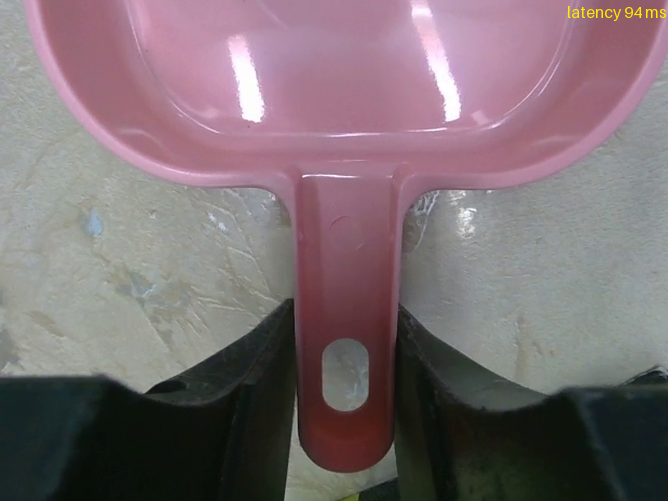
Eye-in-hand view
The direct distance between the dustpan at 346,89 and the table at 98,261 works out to 10cm.
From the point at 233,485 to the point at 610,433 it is 5cm.
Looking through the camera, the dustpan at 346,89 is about 12cm away.
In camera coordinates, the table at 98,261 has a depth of 15cm.
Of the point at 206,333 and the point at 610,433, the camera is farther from the point at 206,333.
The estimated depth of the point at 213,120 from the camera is 12cm.
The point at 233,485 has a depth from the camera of 7cm.
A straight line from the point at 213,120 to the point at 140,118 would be 2cm long.
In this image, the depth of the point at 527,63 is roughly 11cm.
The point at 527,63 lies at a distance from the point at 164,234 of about 12cm.
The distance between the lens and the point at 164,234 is 14cm.
